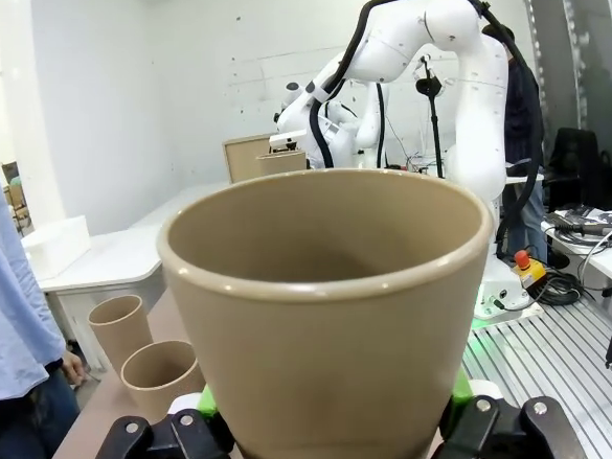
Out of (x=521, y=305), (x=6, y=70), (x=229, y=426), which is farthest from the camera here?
(x=6, y=70)

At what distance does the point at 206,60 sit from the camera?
3139 millimetres

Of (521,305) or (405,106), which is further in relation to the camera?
(405,106)

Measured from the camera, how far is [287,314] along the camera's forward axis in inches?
2.36

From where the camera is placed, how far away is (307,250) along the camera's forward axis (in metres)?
0.123

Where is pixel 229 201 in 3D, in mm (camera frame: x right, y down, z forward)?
(-22, -8, 108)

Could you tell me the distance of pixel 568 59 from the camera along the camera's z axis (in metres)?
2.464

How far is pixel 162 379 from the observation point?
0.395 m

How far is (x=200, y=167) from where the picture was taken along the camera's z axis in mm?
3450

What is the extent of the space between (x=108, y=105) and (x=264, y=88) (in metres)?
1.489

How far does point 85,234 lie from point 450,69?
301.1cm

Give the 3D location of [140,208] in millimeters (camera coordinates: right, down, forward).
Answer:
(-1207, -160, 2601)

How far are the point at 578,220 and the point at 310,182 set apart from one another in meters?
1.218

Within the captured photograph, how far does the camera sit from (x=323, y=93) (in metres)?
0.811

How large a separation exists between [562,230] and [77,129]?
2356 millimetres

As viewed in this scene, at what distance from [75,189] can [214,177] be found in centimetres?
174.9

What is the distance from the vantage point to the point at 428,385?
74 millimetres

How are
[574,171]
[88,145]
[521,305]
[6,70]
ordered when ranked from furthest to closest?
[574,171], [88,145], [6,70], [521,305]

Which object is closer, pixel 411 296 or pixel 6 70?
pixel 411 296

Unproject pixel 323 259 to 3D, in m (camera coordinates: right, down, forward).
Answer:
(0.006, 0.010, 0.125)

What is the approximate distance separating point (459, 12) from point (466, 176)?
31.9cm

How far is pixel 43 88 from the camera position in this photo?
5.053 ft

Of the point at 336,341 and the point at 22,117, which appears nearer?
the point at 336,341
